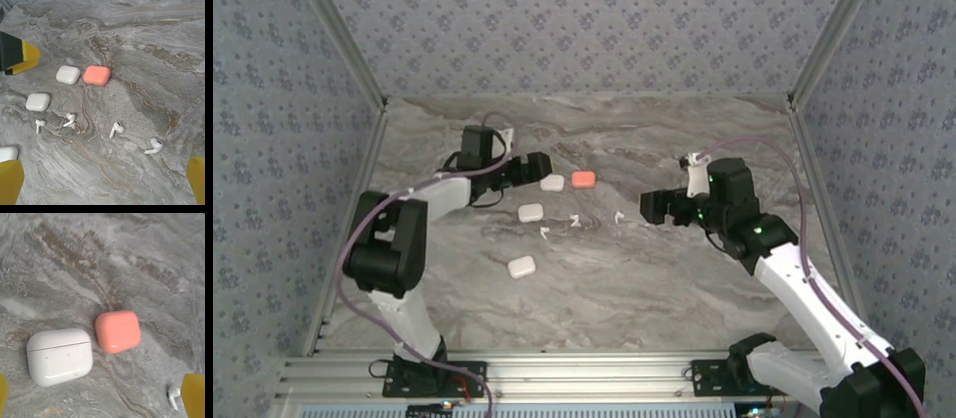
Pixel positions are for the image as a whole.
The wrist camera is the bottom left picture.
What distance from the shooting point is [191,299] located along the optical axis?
1.265ft

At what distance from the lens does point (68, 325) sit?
0.618ft

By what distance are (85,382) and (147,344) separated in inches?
4.50

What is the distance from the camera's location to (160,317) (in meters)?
0.30

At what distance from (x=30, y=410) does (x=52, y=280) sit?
118mm

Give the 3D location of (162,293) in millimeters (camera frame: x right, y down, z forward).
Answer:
(98, -36, 318)

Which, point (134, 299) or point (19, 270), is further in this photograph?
point (134, 299)

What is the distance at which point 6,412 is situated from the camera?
137 mm

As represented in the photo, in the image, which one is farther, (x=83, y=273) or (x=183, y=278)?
(x=183, y=278)

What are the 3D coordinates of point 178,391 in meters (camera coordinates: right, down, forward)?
(0.107, 0.107, 0.276)

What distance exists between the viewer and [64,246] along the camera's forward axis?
20.4cm

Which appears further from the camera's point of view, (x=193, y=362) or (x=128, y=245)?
(x=193, y=362)

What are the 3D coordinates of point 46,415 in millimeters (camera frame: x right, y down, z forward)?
(-47, 84, 157)

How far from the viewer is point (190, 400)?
8.9 cm

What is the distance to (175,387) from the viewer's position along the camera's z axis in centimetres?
27.7

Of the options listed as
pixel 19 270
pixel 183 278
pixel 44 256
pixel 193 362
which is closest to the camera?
pixel 19 270

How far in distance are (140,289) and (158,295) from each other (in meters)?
0.04

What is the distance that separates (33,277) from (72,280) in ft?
0.14

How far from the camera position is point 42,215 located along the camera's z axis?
194 millimetres

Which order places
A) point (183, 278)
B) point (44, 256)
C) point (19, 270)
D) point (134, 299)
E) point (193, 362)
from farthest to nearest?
1. point (183, 278)
2. point (193, 362)
3. point (134, 299)
4. point (44, 256)
5. point (19, 270)

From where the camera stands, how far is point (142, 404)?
236 millimetres

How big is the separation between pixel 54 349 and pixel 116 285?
0.13m
